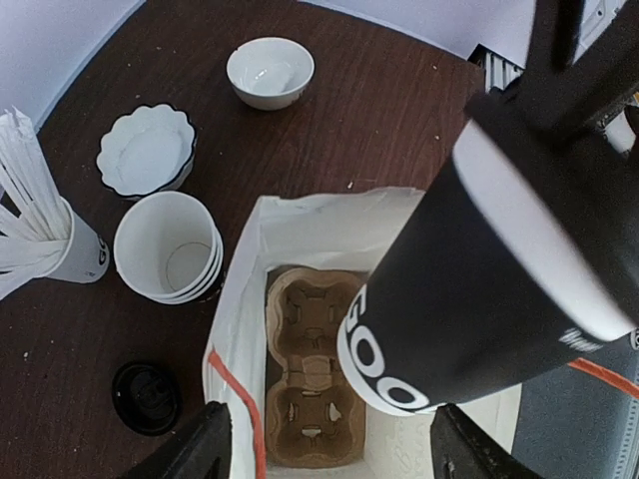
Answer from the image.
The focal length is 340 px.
To bring the tool in line with the white scalloped dish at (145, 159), nudge it left.
In the tool frame, the white scalloped dish's up/down displacement from the approach line is 3.5 centimetres up.
Distance from the claw tips to the black lid is estimated at 33.4 centimetres.
The gripper's remaining advance to be level with the white scalloped dish is 34.4 centimetres.
